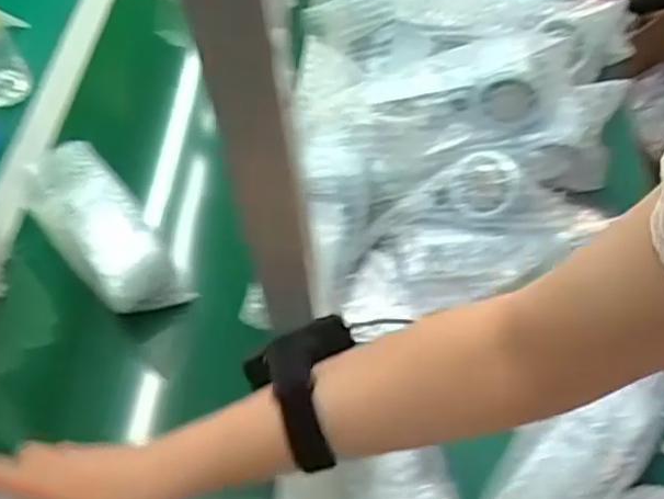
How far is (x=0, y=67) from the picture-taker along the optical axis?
86.0cm

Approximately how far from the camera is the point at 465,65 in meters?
0.619

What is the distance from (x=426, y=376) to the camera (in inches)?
15.61

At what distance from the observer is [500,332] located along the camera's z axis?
37.7 cm

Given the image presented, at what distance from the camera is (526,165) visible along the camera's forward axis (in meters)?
0.595

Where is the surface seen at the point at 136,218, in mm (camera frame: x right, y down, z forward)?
(-184, -29, 678)

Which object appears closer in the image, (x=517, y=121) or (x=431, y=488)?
(x=431, y=488)

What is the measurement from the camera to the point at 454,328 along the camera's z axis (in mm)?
391

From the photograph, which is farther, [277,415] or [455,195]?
[455,195]

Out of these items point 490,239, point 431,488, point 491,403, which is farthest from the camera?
point 490,239

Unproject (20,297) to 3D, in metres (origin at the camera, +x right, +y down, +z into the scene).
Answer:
(-0.344, 0.053, 0.797)

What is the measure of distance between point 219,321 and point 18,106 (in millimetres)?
412

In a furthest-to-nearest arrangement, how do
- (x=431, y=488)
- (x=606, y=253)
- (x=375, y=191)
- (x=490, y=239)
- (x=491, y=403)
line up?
(x=375, y=191) → (x=490, y=239) → (x=431, y=488) → (x=491, y=403) → (x=606, y=253)

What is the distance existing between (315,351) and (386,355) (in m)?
0.049

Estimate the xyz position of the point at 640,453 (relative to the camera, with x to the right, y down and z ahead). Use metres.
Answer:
(0.207, 0.136, 0.496)

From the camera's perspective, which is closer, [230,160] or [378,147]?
[230,160]

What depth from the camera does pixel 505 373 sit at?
37.9cm

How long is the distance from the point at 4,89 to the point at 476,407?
72.1 cm

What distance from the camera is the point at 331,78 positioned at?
734 mm

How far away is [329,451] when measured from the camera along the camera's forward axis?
41.7 cm

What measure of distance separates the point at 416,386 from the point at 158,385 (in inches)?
14.98

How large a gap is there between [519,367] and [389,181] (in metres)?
0.332

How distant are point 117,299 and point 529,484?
360mm
